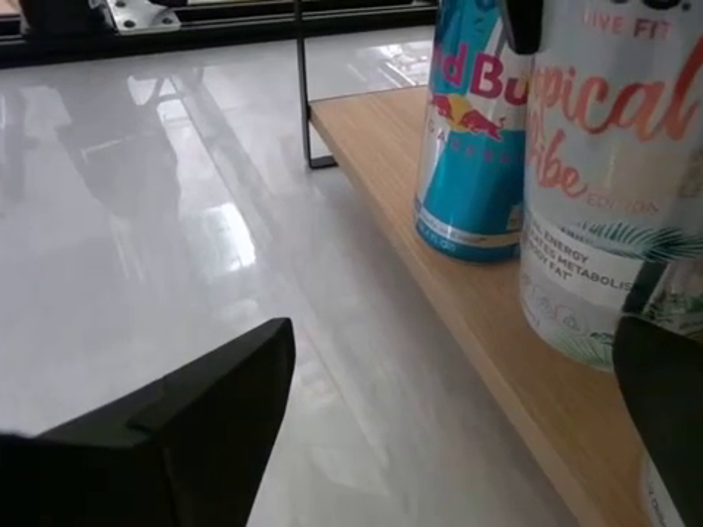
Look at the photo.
Q1. If the blue can at pixel (476, 125) and the white can at pixel (634, 174) were packed in a box in reverse order from how the photo shows them, which side would the blue can at pixel (476, 125) be on, left or right?
A1. right

Q2. Dragging the mouse pointer from the white can at pixel (634, 174) to the blue can at pixel (476, 125) in this image, which way would it move, left or right?
A2. left

Q3. With only the camera's flash as light, would the blue can at pixel (476, 125) receive more flash light than the white can at pixel (634, 174)?
A3. no

Q4. If the two objects were slid sideways until they lined up along the camera's line of sight, which would be blocked from view, the white can at pixel (634, 174) or the blue can at pixel (476, 125)?
A4. the blue can

